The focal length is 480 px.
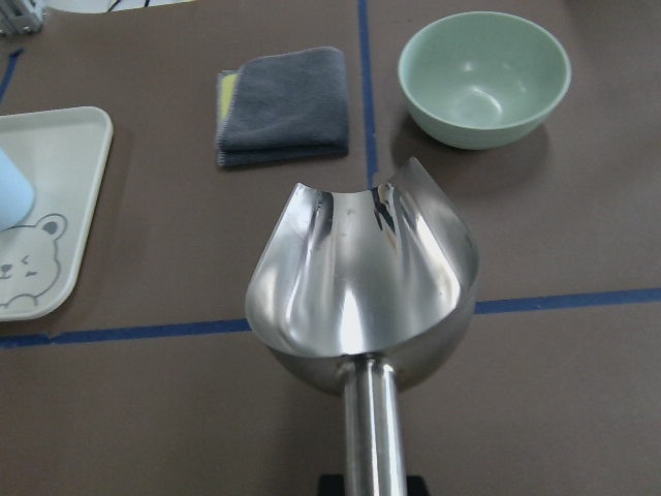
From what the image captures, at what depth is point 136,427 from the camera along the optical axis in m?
0.341

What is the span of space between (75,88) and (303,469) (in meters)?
0.454

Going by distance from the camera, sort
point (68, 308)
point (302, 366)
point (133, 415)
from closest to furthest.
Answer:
point (302, 366) < point (133, 415) < point (68, 308)

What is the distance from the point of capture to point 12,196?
0.410 metres

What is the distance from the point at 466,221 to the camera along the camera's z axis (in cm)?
38.9

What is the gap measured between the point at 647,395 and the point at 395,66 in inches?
13.94

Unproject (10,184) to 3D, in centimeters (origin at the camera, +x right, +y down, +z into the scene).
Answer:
(-27.3, -5.3, 40.6)

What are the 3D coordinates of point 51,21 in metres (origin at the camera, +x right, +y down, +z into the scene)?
(-0.338, -0.272, 0.573)

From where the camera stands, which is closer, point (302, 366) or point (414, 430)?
point (302, 366)

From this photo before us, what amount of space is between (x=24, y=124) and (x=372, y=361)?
0.501 meters

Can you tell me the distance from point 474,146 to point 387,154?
0.251 feet

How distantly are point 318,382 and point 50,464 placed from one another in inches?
11.03

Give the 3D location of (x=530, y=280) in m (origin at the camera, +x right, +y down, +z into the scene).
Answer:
(0.150, 0.026, 0.360)

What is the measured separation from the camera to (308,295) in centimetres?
19.9

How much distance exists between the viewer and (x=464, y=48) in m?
0.429

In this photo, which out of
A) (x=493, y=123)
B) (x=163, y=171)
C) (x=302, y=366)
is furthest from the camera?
(x=163, y=171)

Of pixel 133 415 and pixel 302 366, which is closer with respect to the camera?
pixel 302 366

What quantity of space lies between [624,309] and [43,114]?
556 millimetres

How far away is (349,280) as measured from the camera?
203mm

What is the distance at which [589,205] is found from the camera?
384mm

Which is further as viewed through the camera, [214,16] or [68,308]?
[214,16]

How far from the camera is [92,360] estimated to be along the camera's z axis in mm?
368

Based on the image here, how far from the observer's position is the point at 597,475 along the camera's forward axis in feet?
0.972
